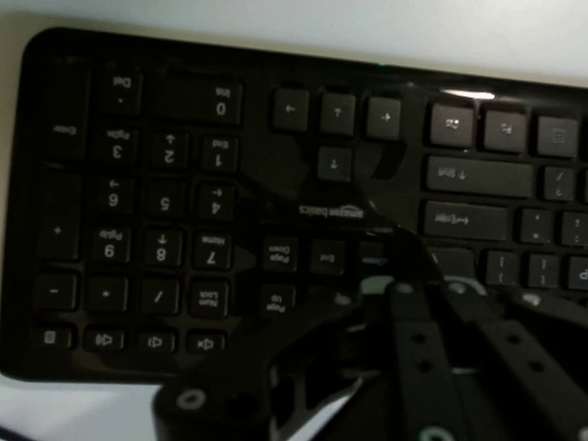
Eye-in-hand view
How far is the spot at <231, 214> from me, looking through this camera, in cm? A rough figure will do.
18 centimeters
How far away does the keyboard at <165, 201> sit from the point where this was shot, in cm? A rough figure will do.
18 centimeters
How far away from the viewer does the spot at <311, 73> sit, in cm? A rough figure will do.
18 centimeters
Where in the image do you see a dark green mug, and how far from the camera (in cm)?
no dark green mug visible
